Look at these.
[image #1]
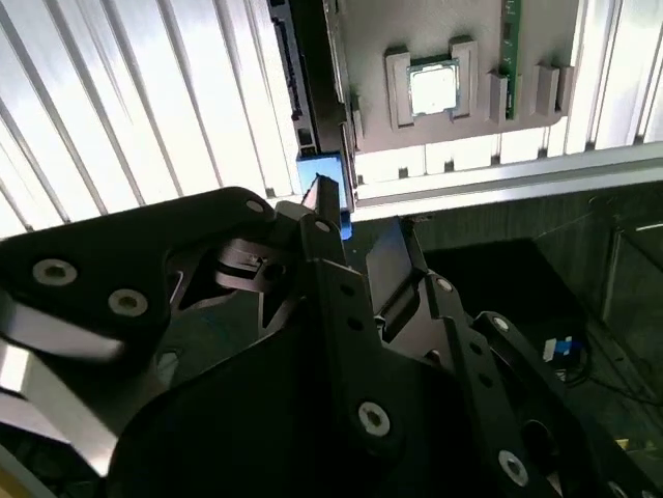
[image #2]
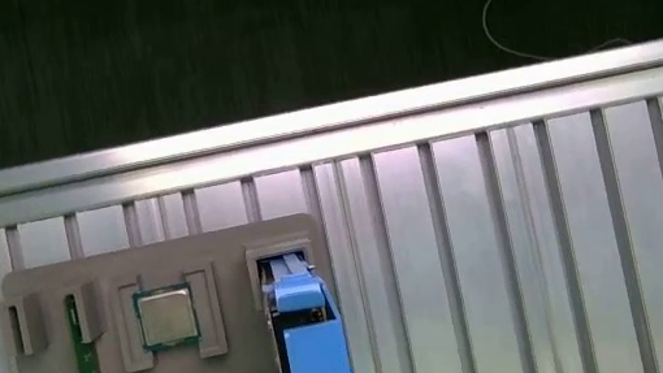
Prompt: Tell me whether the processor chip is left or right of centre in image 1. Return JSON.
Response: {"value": "right"}

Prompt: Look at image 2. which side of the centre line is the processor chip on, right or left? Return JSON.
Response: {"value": "left"}

